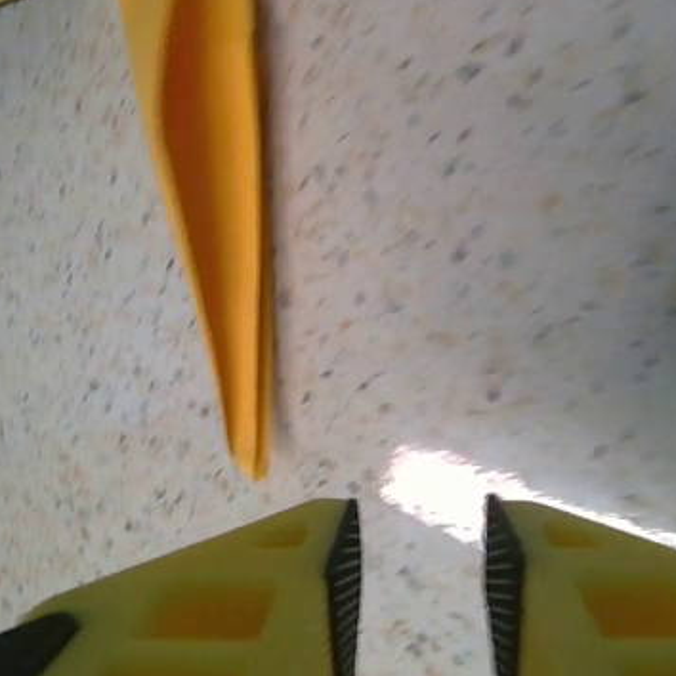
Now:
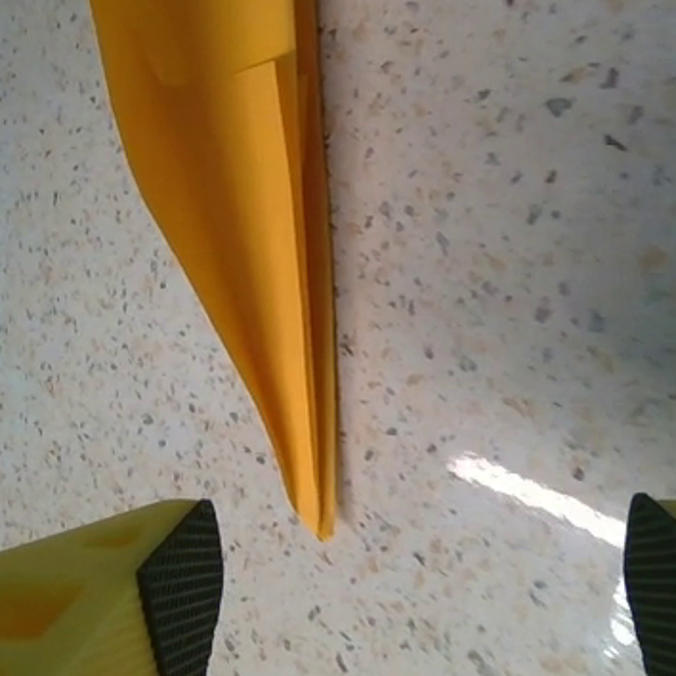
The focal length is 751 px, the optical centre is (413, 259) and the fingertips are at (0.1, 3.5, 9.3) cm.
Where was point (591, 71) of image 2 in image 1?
[496, 41]
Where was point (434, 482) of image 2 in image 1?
[366, 416]
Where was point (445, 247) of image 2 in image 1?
[373, 202]
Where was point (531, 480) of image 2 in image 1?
[452, 406]
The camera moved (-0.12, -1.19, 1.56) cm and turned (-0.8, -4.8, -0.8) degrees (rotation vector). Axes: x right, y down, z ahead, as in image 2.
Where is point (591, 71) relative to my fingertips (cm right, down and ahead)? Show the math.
In image 1: (496, 41)
Lens distortion: small
With the camera's turn undone = (496, 41) rotated by (0.8, 4.8, 0.8) degrees = (564, 28)
Shift in y = 28 - 71 = -43 px
Pixels from centre = 28 - 259 = -231 px
Depth = (focal length * move down - pixels from centre * move ahead) / shift = (751 * (-1.19) - (-231) * 1.56) / (-43) = (-893.69 - (-360.36)) / (-43) = -533.33 / (-43) = 12.4 cm
Right of the camera = (x - centre x) * depth / focal length = (591 - 413) * 12.4 / 751 = 2.9 cm
Down from the camera = (y - centre y) * depth / focal length = (71 - 259) * 12.4 / 751 = -3.1 cm
From the fingertips = (right, down, depth) - fingertips = (2.9, -3.1, 12.4) - (0.1, 3.5, 9.3) = (2.8, -6.6, 3.1) cm
Between the fingers? no
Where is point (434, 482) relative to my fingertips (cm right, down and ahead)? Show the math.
In image 1: (366, 416)
Lens distortion: small
With the camera's turn undone = (366, 416) rotated by (0.8, 4.8, 0.8) degrees = (427, 405)
Shift in y = 405 - 482 = -77 px
Pixels from centre = 405 - 259 = 146 px
Depth = (focal length * move down - pixels from centre * move ahead) / shift = (751 * (-1.19) - 146 * 1.56) / (-77) = (-893.69 - 227.76) / (-77) = -1121.45 / (-77) = 14.6 cm
Right of the camera = (x - centre x) * depth / focal length = (434 - 413) * 14.6 / 751 = 0.4 cm
Down from the camera = (y - centre y) * depth / focal length = (482 - 259) * 14.6 / 751 = 4.3 cm
From the fingertips = (right, down, depth) - fingertips = (0.4, 4.3, 14.6) - (0.1, 3.5, 9.3) = (0.3, 0.8, 5.3) cm
Between the fingers? no
